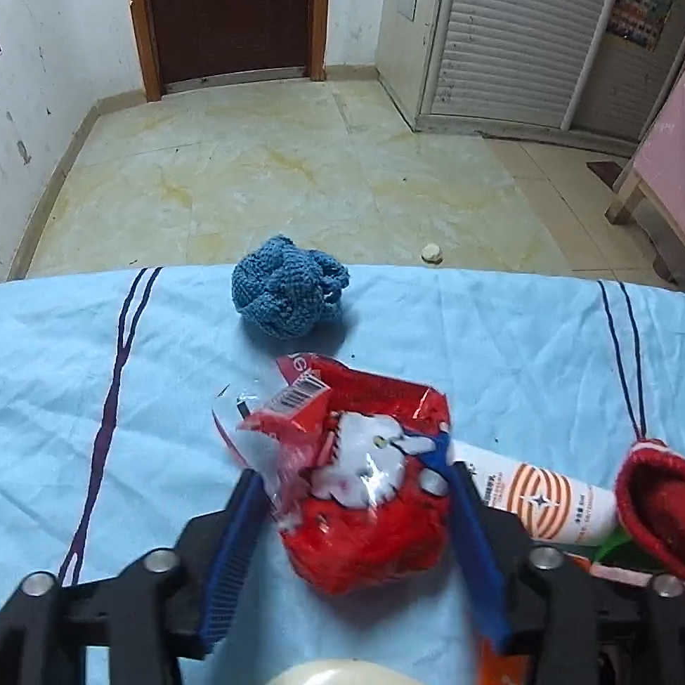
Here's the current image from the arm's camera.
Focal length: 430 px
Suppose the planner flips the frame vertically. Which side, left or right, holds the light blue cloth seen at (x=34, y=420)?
Left.
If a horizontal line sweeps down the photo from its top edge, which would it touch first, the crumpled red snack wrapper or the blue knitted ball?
The blue knitted ball.
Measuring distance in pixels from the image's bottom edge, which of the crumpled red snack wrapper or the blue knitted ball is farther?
The blue knitted ball.
